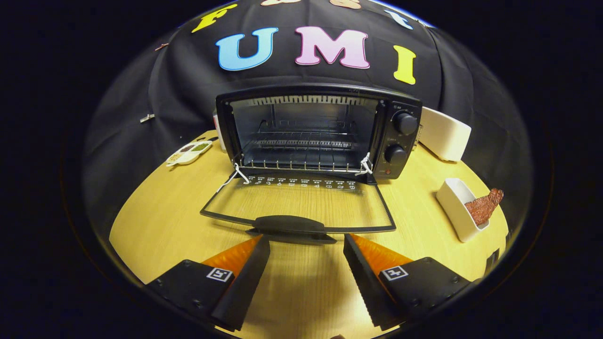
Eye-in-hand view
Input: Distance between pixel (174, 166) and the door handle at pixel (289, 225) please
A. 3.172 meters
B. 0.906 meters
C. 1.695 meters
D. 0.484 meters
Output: D. 0.484 meters
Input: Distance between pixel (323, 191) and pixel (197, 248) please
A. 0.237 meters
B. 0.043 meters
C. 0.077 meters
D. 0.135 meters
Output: A. 0.237 meters
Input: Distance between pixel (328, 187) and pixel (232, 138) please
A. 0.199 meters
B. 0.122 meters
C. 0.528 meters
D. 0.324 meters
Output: A. 0.199 meters
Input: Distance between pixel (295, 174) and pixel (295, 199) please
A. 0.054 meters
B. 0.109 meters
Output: A. 0.054 meters
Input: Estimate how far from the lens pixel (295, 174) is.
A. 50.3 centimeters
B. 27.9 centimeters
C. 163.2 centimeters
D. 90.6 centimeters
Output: B. 27.9 centimeters
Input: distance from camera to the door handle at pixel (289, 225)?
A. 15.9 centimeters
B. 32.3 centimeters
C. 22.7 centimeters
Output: A. 15.9 centimeters
